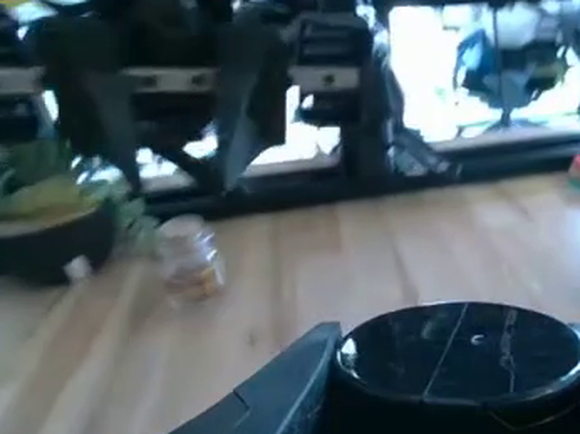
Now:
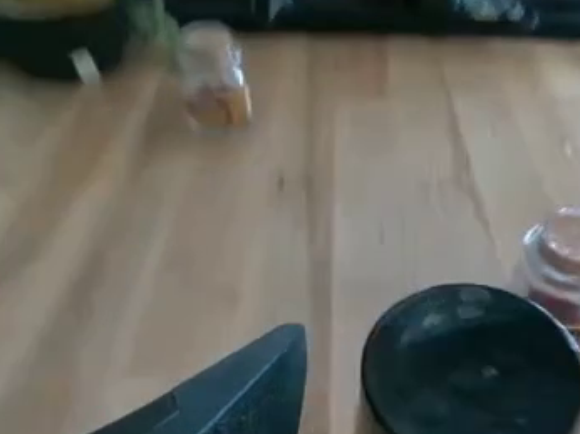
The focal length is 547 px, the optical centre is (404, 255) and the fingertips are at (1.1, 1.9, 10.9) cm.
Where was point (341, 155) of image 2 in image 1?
[303, 306]
